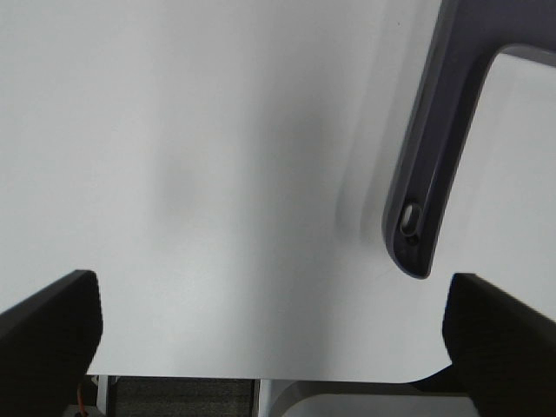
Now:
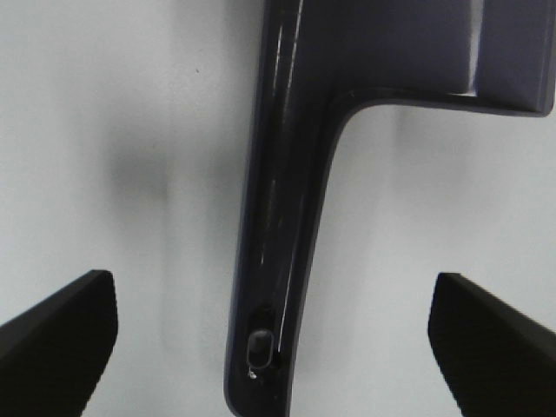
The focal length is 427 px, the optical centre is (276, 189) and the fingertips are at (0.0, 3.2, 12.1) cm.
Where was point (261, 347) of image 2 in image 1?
[411, 219]
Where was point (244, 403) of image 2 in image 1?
[400, 257]
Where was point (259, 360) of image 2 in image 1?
[409, 230]
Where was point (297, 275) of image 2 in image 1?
[444, 172]
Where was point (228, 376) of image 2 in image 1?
[392, 232]
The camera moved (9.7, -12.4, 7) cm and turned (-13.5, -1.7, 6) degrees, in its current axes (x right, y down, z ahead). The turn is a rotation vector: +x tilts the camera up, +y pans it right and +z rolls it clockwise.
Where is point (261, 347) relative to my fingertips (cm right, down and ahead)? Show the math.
In image 1: (411, 219)
Lens distortion: small
With the camera's turn undone = (411, 219) rotated by (13.5, 1.7, -6) degrees = (424, 102)
Disparity in y = 102 - 347 = -245 px
Pixels from centre = 102 - 189 = -87 px
Depth = (focal length * move down - pixels from centre * move ahead) / disparity = (427 * (-12.4) - (-87) * 7) / (-245) = (-5294.8 - (-609)) / (-245) = -4685.8 / (-245) = 19.1 cm
Right of the camera = (x - centre x) * depth / focal length = (261 - 276) * 19.1 / 427 = -0.7 cm
Down from the camera = (y - centre y) * depth / focal length = (347 - 189) * 19.1 / 427 = 7.1 cm
Offset = (right, down, depth) - fingertips = (-0.7, 7.1, 19.1) - (0.0, 3.2, 12.1) = (-0.7, 3.9, 7.0) cm
Would closing now pinch that exact spot? no
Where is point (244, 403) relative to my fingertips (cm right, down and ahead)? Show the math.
In image 1: (400, 257)
Lens distortion: small
With the camera's turn undone = (400, 257) rotated by (13.5, 1.7, -6) degrees = (414, 142)
Disparity in y = 142 - 403 = -261 px
Pixels from centre = 142 - 189 = -47 px
Depth = (focal length * move down - pixels from centre * move ahead) / disparity = (427 * (-12.4) - (-47) * 7) / (-261) = (-5294.8 - (-329)) / (-261) = -4965.8 / (-261) = 19.0 cm
Right of the camera = (x - centre x) * depth / focal length = (244 - 276) * 19.0 / 427 = -1.4 cm
Down from the camera = (y - centre y) * depth / focal length = (403 - 189) * 19.0 / 427 = 9.5 cm
Offset = (right, down, depth) - fingertips = (-1.4, 9.5, 19.0) - (0.0, 3.2, 12.1) = (-1.4, 6.3, 6.9) cm
Would closing now pinch that exact spot? no
